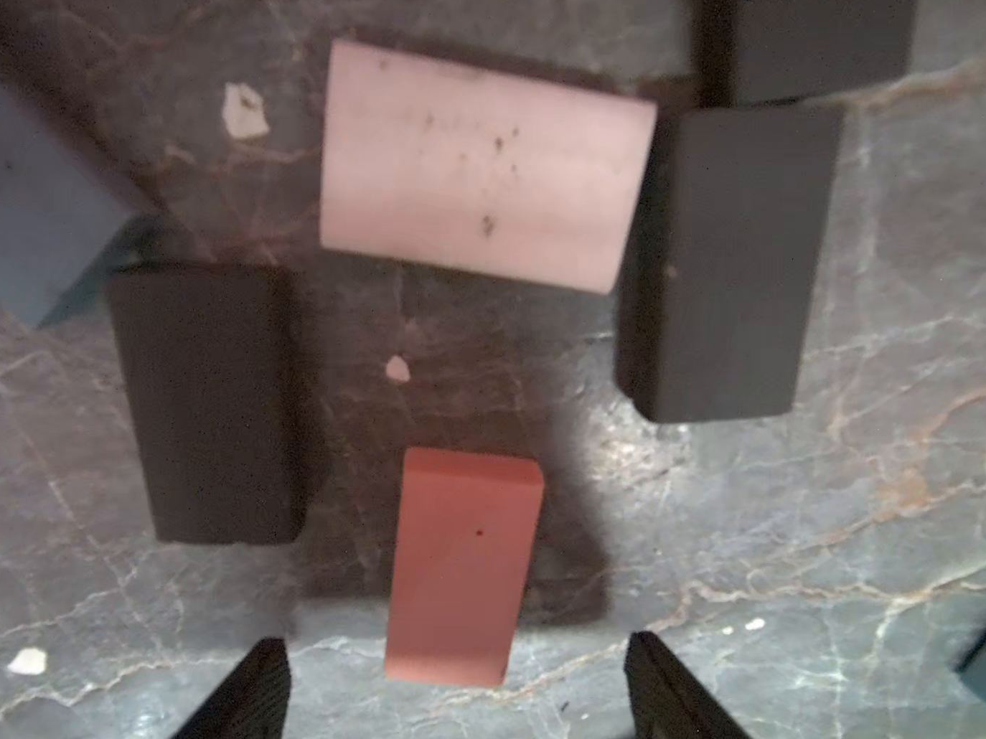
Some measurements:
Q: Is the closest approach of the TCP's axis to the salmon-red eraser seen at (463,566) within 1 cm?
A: No.
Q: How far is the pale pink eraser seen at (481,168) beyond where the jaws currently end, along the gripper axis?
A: Approx. 10 mm.
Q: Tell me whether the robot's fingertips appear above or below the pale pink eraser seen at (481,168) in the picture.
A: Below.
